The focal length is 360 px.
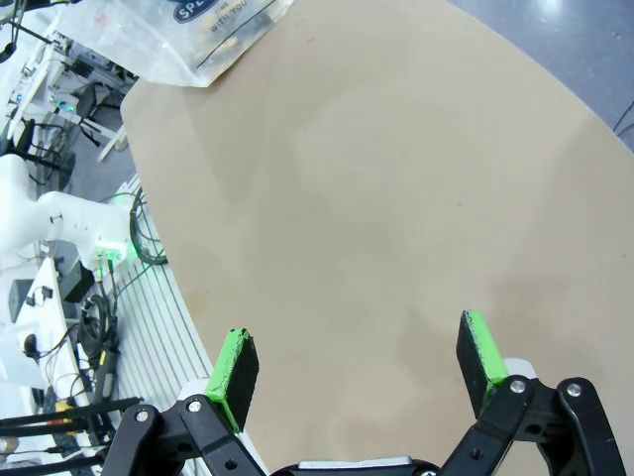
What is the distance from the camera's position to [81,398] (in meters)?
0.782

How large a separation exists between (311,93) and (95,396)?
0.940 meters

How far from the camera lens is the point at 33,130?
249.7cm

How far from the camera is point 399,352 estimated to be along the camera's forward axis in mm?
377

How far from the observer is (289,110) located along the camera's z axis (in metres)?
0.503

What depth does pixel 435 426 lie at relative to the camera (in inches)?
13.52

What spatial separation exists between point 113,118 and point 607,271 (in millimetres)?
3014

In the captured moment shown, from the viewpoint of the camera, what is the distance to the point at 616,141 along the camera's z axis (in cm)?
29.6

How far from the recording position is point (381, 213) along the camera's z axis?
0.414m

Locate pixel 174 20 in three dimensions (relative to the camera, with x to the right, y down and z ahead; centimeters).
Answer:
(-23.6, -37.1, 47.5)

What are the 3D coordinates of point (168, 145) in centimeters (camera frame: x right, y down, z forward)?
(-28.1, -18.9, 61.8)

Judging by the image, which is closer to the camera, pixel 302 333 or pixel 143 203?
pixel 302 333

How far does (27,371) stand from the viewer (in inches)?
27.31

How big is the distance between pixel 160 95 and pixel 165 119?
8.1 cm

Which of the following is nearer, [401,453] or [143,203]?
[401,453]

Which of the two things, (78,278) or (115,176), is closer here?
(78,278)

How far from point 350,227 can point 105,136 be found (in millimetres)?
2581
